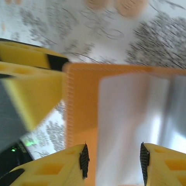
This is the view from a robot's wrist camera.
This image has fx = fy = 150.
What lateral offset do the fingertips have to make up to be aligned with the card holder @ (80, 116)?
left 0.9in
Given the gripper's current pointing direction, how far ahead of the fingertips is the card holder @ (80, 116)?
0.7in
